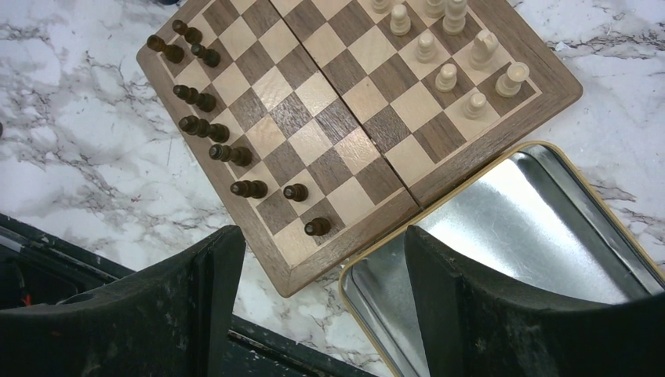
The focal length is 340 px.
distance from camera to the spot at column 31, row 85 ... 16 in.
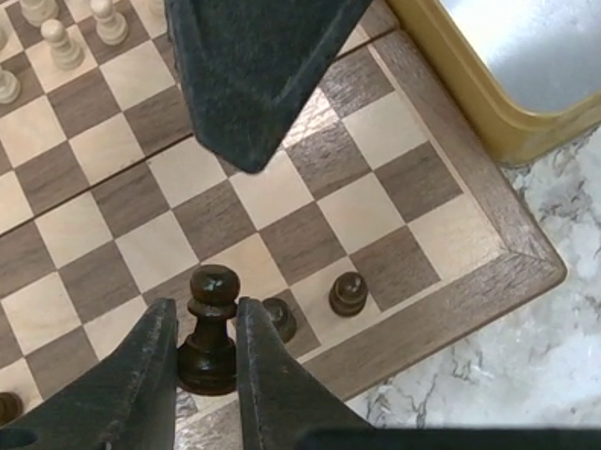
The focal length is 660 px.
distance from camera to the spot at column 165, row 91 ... 13 in.
